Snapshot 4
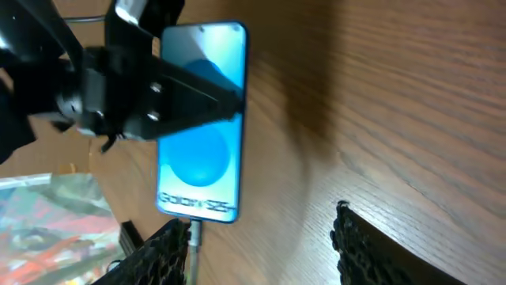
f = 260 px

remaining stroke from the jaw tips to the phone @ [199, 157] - 11.0 centimeters
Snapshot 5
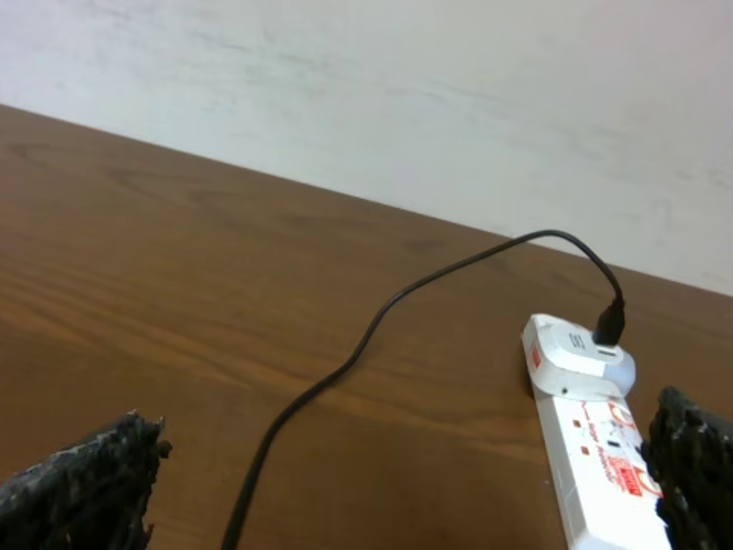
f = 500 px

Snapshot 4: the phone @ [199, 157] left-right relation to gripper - left
